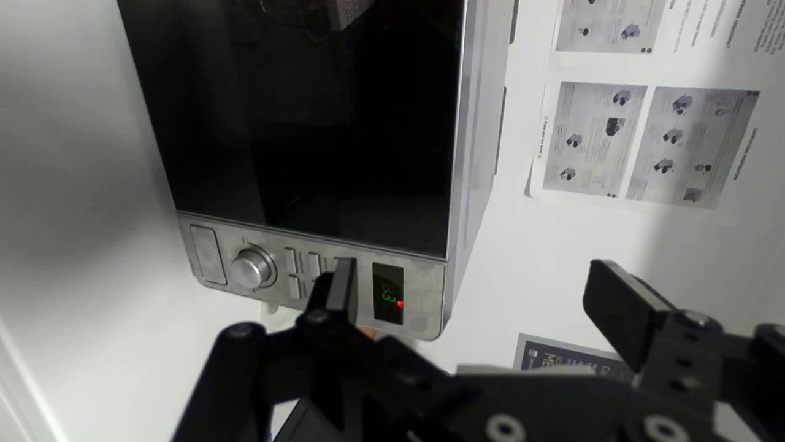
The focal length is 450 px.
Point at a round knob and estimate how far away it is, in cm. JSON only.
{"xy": [249, 267], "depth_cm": 35.3}
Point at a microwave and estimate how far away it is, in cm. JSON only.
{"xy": [325, 100], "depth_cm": 27.9}
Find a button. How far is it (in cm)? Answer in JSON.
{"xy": [290, 255], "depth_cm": 34.1}
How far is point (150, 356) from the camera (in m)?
0.421
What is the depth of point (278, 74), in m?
0.285
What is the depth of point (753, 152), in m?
0.593
